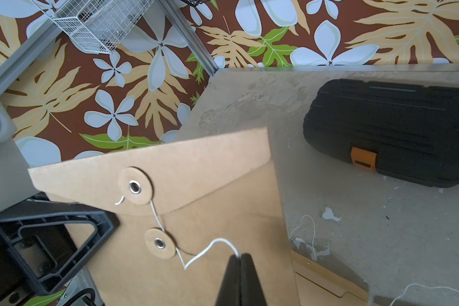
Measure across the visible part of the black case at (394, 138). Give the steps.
Physical size ≈ 15.0 cm
Opposite edges: (386, 175), (406, 84)
Size in pixels = sqrt((406 - 386)^2 + (175 - 84)^2) = 93 px
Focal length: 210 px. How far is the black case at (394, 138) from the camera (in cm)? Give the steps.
Distance from the camera = focal length * physical size / size in pixels = 210 * 15.0 / 93 = 33.9 cm
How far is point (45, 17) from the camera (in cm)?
49.0
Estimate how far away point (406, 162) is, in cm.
30.7
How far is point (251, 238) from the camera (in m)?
0.116
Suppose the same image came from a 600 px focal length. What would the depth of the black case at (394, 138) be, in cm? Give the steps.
Distance from the camera = focal length * physical size / size in pixels = 600 * 15.0 / 93 = 96.8 cm
